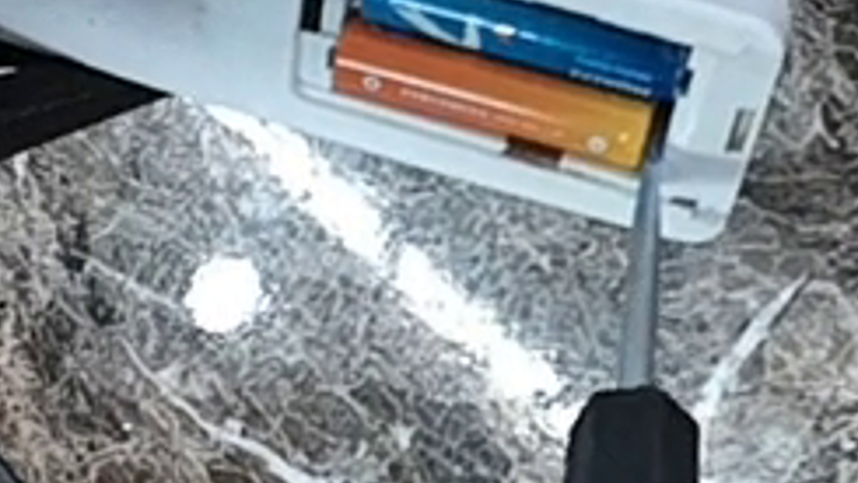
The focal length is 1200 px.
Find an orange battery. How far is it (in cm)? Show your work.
Position in the image: (421, 78)
Edge pixels: (338, 56), (649, 138)
Apparent size = √((649 - 338)² + (138 - 56)²) = 322 px
Physical size ≈ 4.2 cm
Distance from the camera = focal length · physical size / apparent size = 1200 · 4.2 / 322 = 15.7 cm
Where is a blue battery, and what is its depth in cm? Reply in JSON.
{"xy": [541, 36], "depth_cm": 14.9}
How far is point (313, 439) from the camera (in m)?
0.259
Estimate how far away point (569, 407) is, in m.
0.241
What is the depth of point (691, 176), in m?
0.154
